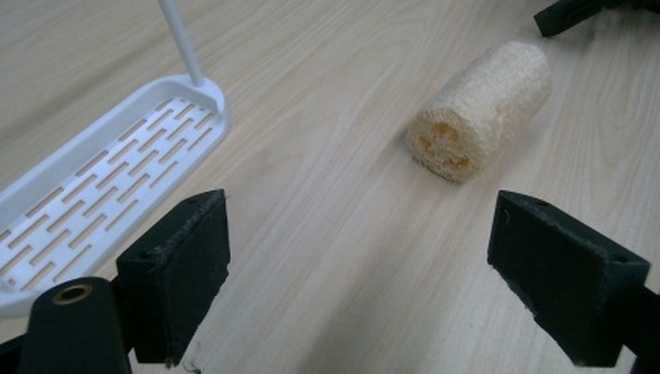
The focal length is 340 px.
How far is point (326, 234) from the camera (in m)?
0.183
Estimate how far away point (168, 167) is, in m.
0.205
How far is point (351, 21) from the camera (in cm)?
29.5
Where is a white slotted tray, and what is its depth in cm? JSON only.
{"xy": [73, 206], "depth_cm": 18.9}
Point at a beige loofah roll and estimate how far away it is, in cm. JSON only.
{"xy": [491, 97], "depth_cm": 17.4}
